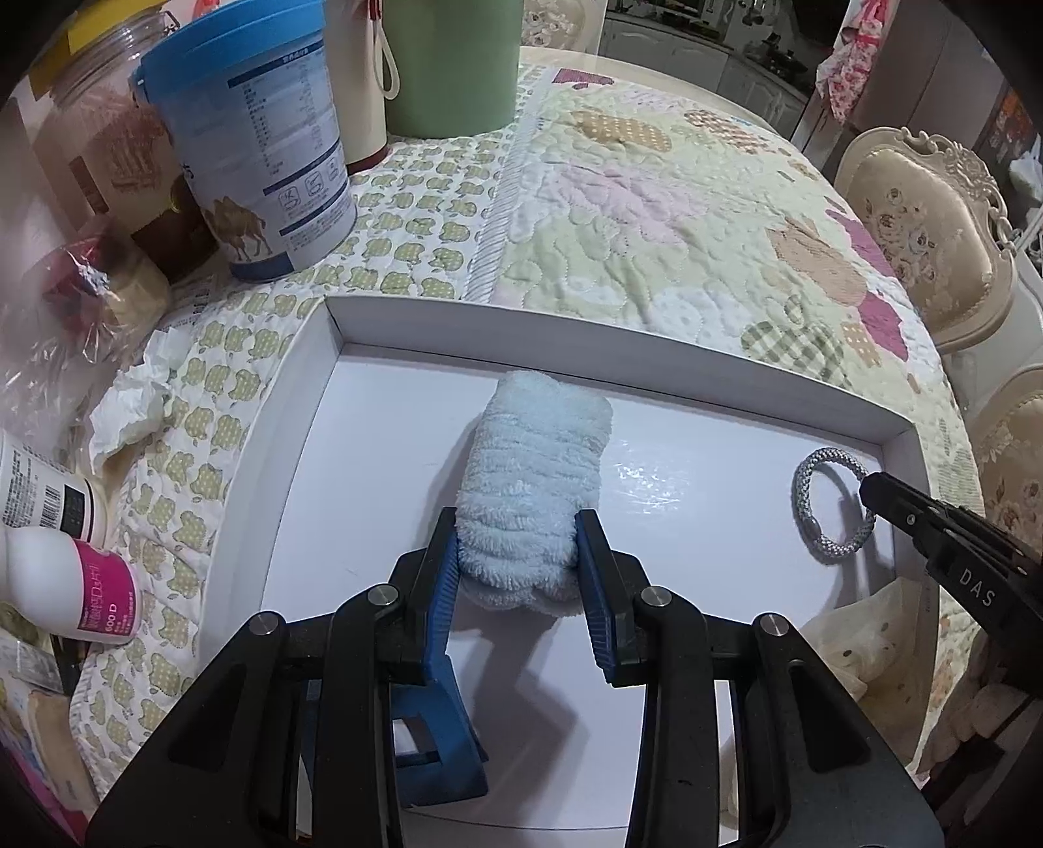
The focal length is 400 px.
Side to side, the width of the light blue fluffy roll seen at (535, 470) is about forty-three millimetres.
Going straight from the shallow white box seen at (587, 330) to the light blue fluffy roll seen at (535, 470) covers seventy-three millimetres.
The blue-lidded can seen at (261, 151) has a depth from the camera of one hundred thirty-four millimetres.
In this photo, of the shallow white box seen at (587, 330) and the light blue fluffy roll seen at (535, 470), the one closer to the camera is the light blue fluffy roll.
